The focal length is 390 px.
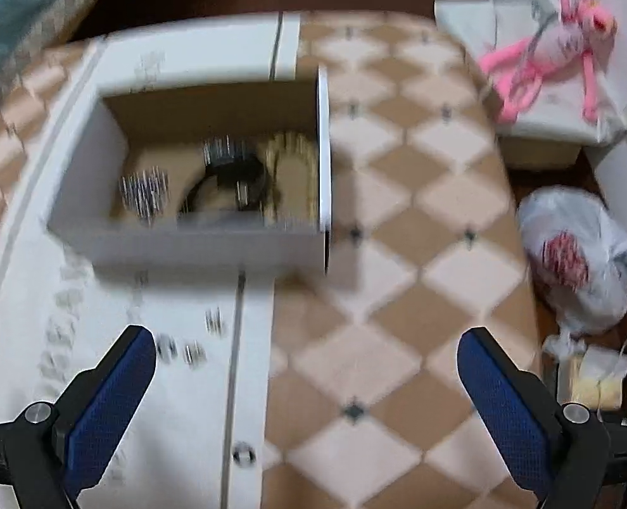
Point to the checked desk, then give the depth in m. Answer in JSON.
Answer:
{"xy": [391, 298], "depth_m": 0.253}

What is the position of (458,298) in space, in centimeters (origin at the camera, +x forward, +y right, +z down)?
(25.1, 9.8, 3.1)

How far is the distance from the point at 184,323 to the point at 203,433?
0.243ft

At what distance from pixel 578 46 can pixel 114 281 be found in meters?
0.874

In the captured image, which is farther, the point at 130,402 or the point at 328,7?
the point at 328,7

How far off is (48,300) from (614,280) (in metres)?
0.796

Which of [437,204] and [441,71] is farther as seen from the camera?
[441,71]

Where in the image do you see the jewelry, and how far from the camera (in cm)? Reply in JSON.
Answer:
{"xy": [239, 171], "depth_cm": 27.4}

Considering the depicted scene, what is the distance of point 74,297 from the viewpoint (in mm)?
256

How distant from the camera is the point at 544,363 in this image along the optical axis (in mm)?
630

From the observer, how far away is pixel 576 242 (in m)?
0.546

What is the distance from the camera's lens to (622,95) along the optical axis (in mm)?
558

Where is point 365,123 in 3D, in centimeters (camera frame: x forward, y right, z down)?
(31.5, 4.4, -11.0)

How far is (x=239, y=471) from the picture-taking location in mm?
210

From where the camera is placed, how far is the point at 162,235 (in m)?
0.209

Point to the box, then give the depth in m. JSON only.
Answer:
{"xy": [189, 244], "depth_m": 0.220}

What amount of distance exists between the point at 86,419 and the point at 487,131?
0.346m

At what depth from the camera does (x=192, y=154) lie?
304 millimetres

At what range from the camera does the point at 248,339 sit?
0.803 feet
